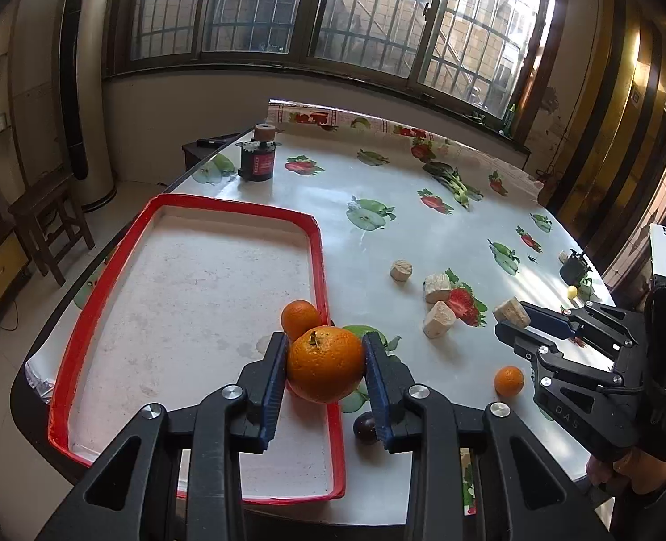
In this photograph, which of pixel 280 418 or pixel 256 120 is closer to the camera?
pixel 280 418

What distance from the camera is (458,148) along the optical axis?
65.9 centimetres

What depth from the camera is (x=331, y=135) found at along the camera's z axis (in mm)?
642

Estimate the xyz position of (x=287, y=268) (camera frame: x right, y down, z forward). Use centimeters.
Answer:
(-5.0, -0.2, 29.8)

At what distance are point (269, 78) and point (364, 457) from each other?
5.174 feet

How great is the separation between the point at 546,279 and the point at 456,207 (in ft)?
0.806

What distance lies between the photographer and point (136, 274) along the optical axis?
22.9 centimetres

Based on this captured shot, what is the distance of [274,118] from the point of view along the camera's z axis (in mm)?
564

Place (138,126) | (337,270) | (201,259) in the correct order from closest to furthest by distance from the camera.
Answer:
1. (201,259)
2. (337,270)
3. (138,126)

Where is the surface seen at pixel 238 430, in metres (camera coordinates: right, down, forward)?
(-0.026, 0.046, 0.066)

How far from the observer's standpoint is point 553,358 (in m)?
0.131

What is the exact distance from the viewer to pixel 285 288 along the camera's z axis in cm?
27.9

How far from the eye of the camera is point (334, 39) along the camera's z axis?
114.7 centimetres

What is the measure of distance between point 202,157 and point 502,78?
5.730 ft

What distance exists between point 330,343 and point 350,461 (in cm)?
13.6

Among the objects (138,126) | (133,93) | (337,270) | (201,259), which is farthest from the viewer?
(138,126)

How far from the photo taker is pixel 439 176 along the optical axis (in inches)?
24.24

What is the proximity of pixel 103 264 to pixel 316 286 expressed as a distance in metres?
0.238

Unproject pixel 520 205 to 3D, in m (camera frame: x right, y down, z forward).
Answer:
(0.573, -0.196, 0.683)

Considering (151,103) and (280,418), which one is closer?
(280,418)

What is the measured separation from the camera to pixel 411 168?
63.4 centimetres

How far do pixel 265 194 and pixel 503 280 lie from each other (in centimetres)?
40.8
